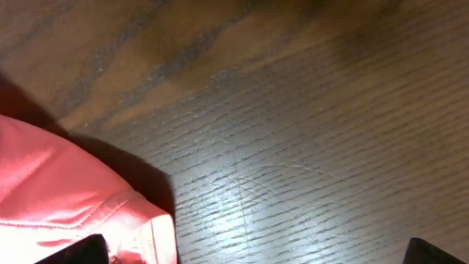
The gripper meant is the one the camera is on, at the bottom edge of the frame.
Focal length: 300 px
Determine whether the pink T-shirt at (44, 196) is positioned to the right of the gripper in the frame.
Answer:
No.
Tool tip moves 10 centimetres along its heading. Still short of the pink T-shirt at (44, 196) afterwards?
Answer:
No.
